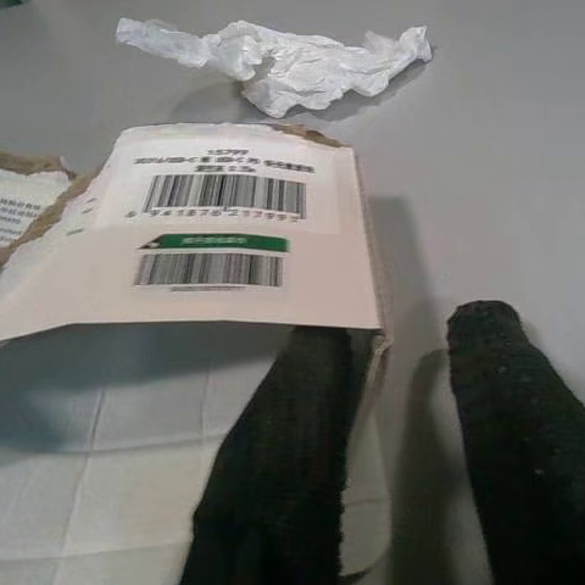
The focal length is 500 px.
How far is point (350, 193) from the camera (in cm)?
12.5
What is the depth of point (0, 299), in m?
0.107
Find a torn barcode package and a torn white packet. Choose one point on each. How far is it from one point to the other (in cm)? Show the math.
Torn barcode package: at (204, 222), depth ≈ 11.0 cm
Torn white packet: at (288, 70), depth ≈ 18.5 cm
Offset in the image plane ≈ 6.9 cm
Depth offset = 18.5 − 11.0 = 7.5 cm
Distance = √(offset in the image plane² + depth offset²) = √(6.9² + 7.5²) = 10.2 cm
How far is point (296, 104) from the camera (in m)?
0.182
